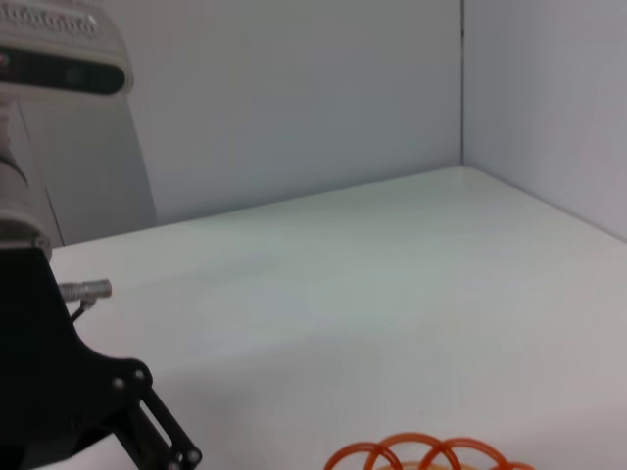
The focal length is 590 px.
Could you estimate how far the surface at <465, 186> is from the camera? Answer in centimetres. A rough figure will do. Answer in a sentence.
It's 73 centimeters away.
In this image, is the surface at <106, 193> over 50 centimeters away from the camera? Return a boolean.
True
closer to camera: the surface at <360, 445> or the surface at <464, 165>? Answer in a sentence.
The surface at <360, 445> is nearer.
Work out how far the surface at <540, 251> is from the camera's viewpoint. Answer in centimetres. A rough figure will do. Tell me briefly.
About 55 centimeters.
